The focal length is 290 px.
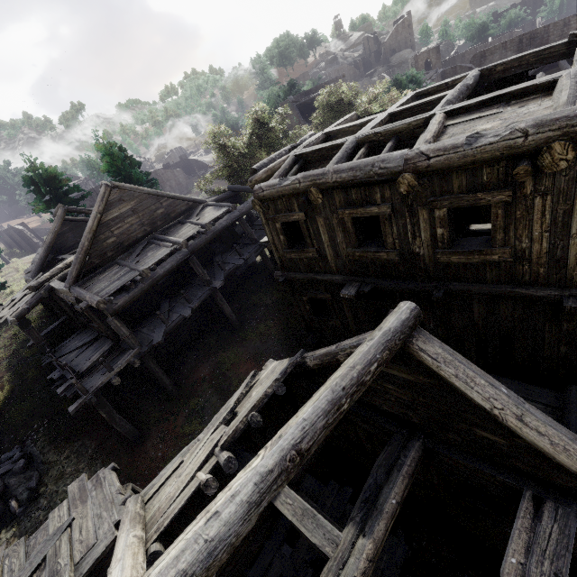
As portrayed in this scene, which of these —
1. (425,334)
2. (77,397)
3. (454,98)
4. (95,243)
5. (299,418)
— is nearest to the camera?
(299,418)

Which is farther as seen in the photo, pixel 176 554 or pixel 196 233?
pixel 196 233

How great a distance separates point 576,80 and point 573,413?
5824mm

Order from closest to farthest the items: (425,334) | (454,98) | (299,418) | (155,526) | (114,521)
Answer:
1. (299,418)
2. (425,334)
3. (155,526)
4. (114,521)
5. (454,98)

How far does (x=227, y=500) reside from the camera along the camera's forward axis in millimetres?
2873

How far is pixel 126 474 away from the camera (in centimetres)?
1188

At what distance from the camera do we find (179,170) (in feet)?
185

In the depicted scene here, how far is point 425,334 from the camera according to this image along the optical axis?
4.70 meters

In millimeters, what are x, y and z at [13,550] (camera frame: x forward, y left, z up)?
(7207, 6880, -6543)

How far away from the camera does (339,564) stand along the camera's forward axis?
4574mm

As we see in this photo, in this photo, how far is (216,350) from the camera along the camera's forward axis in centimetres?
1584

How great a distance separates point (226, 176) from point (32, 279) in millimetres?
14538

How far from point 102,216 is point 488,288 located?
15.5m

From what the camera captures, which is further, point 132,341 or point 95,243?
point 95,243

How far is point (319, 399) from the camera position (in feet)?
11.8

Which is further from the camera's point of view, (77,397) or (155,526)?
(77,397)

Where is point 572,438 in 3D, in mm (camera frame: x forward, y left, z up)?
(3863, -3809, -2010)

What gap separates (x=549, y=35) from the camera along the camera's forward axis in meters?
42.8

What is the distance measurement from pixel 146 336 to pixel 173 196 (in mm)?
7896

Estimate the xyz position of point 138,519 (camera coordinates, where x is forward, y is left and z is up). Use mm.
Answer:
(5195, 2703, -4164)

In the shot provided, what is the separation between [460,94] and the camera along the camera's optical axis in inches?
300

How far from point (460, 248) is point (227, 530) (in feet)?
19.8

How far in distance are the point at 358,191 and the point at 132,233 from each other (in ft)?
41.5
